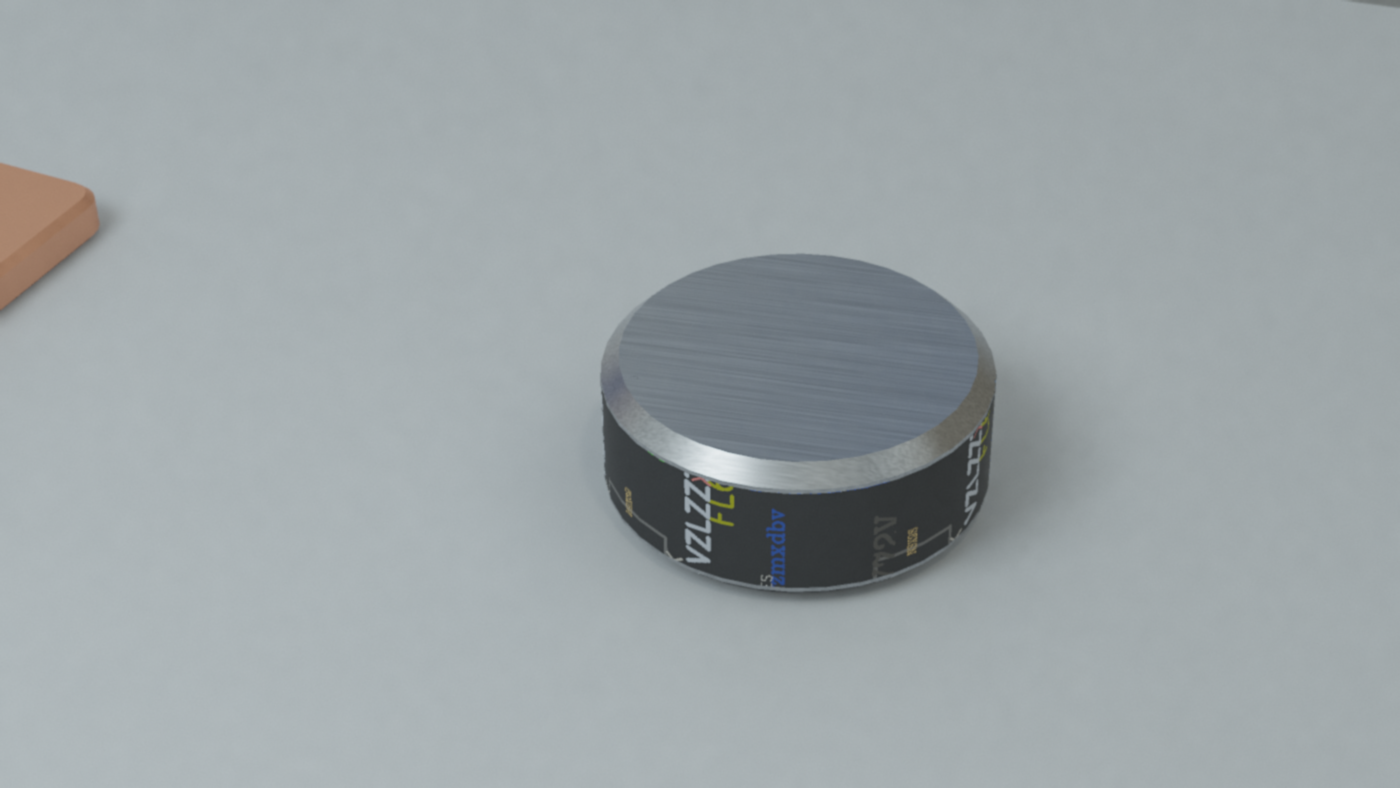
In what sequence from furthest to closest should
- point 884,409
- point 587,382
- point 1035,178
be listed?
point 1035,178, point 587,382, point 884,409

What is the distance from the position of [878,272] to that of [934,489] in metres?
0.065

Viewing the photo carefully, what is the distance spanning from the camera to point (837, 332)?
53.8 cm

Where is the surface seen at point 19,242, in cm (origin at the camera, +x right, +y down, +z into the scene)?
(-16.8, -3.7, 61.3)

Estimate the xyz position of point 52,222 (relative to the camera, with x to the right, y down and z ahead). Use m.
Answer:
(-0.162, -0.043, 0.621)

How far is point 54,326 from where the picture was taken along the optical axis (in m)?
0.605

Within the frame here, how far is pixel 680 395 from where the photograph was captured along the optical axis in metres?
0.520

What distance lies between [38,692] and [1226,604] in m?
0.244

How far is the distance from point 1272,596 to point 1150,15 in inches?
10.19

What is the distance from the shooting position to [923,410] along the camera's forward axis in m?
0.515

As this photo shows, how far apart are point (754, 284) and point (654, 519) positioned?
0.208 feet

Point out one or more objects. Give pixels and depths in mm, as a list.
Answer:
- can (797, 422): 512 mm

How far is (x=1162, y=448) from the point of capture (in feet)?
1.840

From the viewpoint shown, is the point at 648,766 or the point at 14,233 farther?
the point at 14,233

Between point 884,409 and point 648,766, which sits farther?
point 884,409

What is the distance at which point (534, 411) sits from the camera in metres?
0.575

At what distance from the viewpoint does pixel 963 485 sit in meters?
0.522

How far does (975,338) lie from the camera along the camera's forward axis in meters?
0.536
